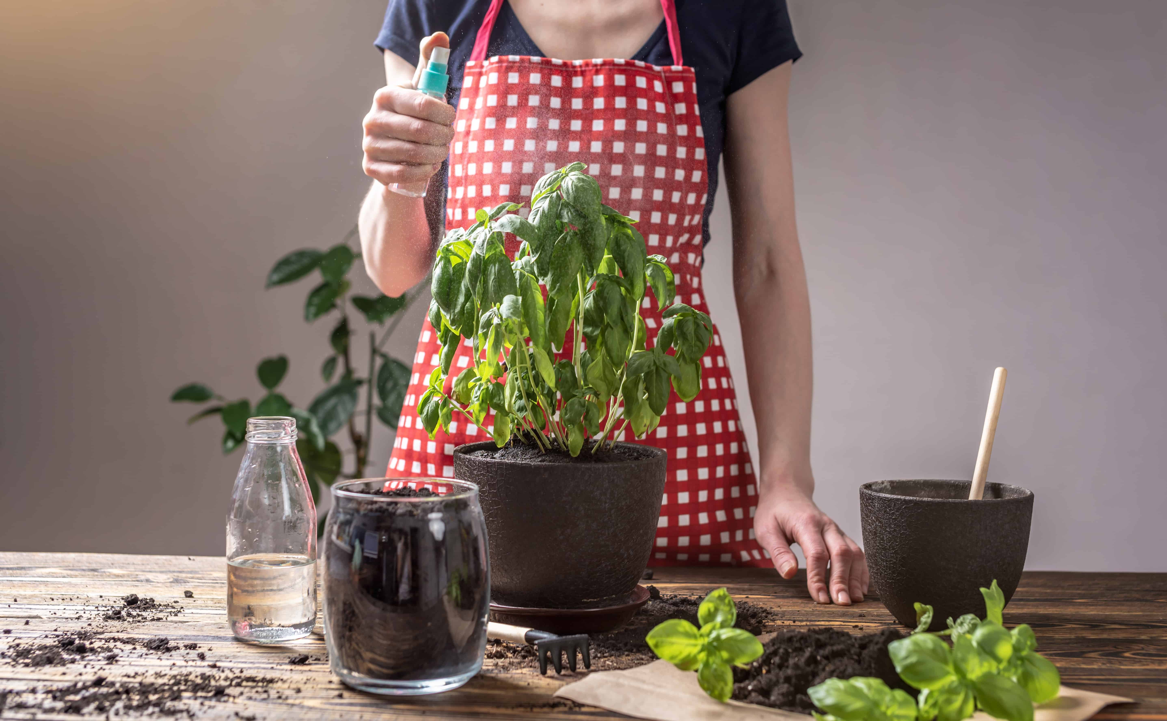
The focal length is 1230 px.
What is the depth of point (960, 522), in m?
0.908
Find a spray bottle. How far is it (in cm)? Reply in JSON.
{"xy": [432, 90], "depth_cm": 106.5}
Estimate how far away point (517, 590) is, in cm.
94.4
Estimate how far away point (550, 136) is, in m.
1.387
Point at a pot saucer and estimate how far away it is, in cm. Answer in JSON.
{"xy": [571, 616], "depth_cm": 93.0}
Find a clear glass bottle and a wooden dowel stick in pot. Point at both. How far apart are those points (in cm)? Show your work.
Clear glass bottle: pixel (271, 538), depth: about 96.6 cm
Wooden dowel stick in pot: pixel (987, 435), depth: about 96.0 cm
Difference across the image: about 56.7 cm
Depth difference = 96.6 - 96.0 = 0.6 cm
Distance = sqrt(difference across the image^2 + depth difference^2) = sqrt(56.7^2 + 0.6^2) = 56.7 cm
